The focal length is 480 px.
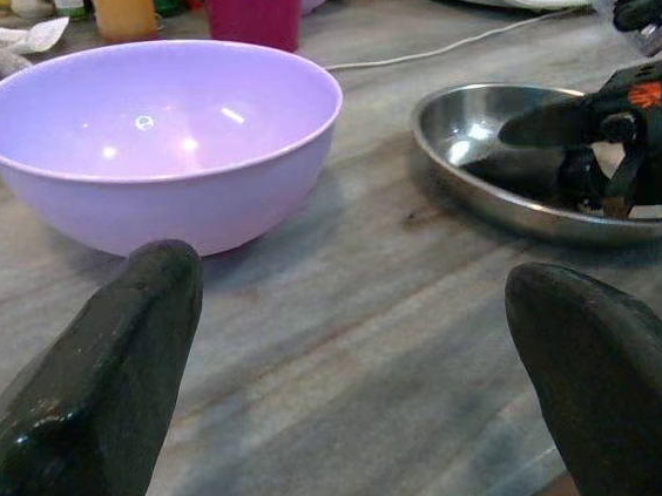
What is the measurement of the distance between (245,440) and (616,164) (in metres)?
0.221

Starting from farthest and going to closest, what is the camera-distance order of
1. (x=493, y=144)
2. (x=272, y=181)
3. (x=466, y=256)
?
(x=493, y=144) > (x=466, y=256) > (x=272, y=181)

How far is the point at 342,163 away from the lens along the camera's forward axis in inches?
10.69

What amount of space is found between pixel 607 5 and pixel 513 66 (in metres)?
0.223

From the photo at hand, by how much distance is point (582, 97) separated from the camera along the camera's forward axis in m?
0.229

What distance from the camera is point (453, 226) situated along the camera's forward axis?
0.753 ft

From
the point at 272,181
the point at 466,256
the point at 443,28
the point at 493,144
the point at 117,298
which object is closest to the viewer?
the point at 117,298

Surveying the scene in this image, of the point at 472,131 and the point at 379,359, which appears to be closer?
the point at 379,359

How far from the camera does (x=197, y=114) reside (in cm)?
25.0

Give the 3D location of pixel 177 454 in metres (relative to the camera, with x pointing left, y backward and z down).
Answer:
(0.045, -0.136, 0.060)

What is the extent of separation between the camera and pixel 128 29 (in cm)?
40.1

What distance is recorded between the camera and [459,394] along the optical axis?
0.157m

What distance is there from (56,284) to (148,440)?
0.140 metres

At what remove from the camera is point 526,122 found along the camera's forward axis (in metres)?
0.244

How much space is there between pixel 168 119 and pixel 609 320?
231 millimetres

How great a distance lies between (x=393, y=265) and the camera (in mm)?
205

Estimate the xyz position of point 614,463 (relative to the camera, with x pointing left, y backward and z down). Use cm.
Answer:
(-4.1, -6.9, 3.1)

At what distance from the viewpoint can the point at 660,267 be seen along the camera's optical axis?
21.2 cm

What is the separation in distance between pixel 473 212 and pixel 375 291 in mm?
80

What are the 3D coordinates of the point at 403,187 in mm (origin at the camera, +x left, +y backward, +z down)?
(-39, -254, -33)

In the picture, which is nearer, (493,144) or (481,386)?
(481,386)

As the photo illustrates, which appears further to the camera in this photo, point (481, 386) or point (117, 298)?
point (481, 386)

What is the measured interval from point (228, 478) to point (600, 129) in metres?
0.218
